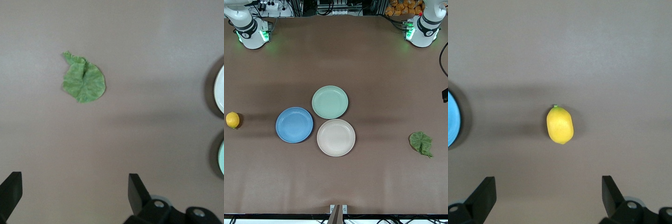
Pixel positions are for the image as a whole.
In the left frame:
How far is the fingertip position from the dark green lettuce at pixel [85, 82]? 14.3in.
